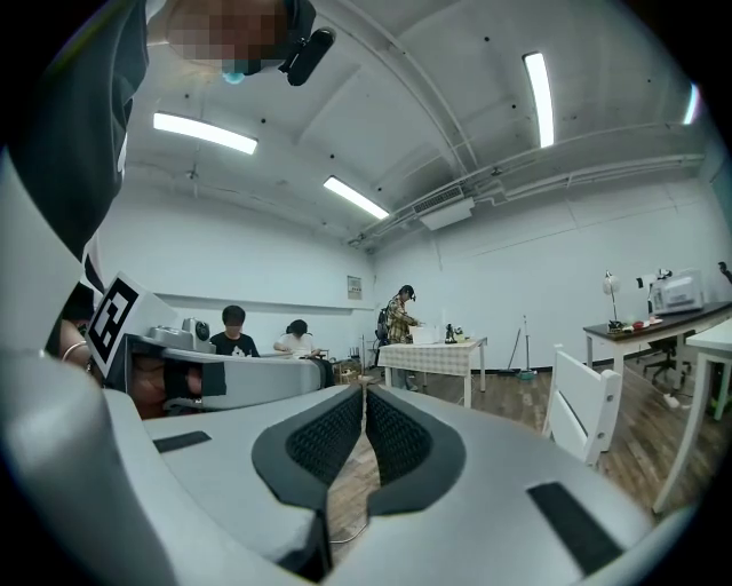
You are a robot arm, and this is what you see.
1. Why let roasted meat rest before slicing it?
Resting helps the meat keep its juices when it is cut.
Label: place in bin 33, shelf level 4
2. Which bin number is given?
33
3. Can you tell if the standing person at (400,313) is more than 3 meters away from the camera? Yes or no?
No.
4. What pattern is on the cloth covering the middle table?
A checked pattern
5. Tell me if the surface at (448,379) is nearer to the camera than 4 meters. Yes or no?
Yes.
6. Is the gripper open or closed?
Closed or nearly closed
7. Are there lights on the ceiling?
Yes, there are.
